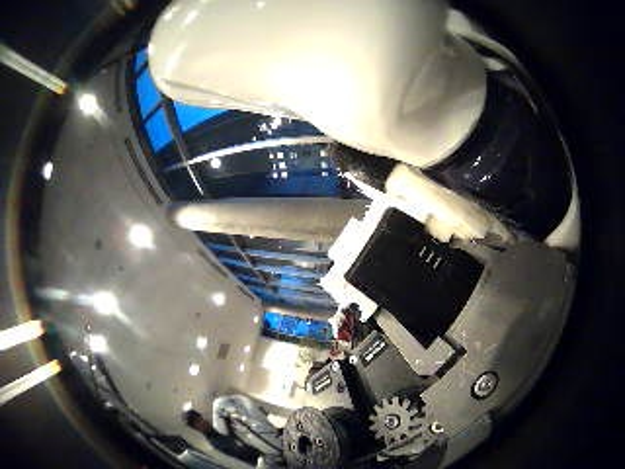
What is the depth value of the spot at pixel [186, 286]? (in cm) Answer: 287.4 centimetres
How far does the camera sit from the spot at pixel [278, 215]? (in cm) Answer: 183.2 centimetres
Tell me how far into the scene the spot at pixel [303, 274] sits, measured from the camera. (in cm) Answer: 428.6 centimetres
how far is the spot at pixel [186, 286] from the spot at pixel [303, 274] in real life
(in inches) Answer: 128.1 inches
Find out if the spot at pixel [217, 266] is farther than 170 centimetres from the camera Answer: yes
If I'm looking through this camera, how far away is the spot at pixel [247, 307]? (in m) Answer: 5.384 metres
